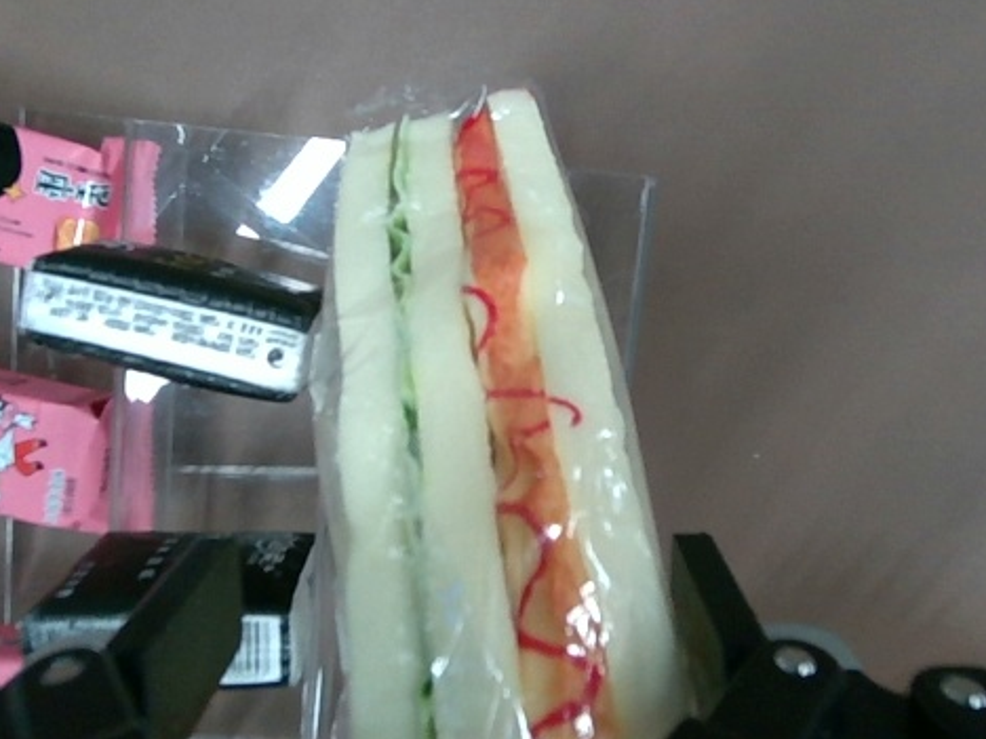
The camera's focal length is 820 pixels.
If I want the fingers aimed exactly at the sandwich @ [472, 462], how do I shift them without going forward in inches? Answer: 0.1 right, 0.8 up
